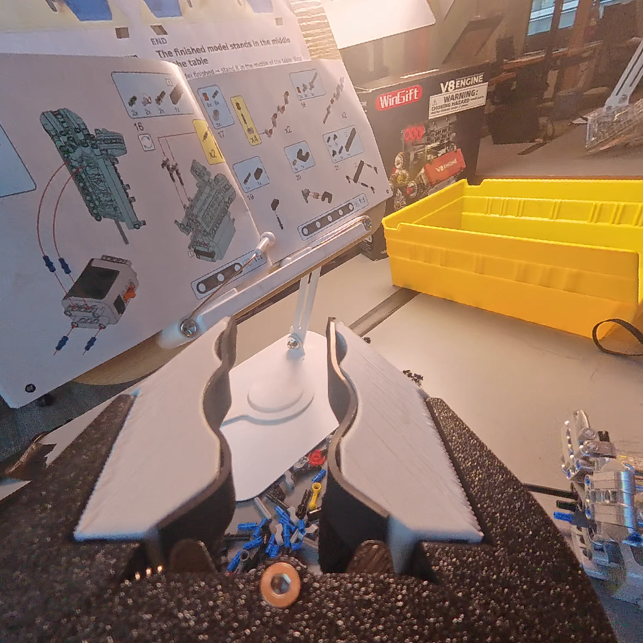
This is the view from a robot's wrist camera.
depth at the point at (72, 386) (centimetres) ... 164.2
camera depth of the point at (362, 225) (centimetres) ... 32.0
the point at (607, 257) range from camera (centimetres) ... 35.8
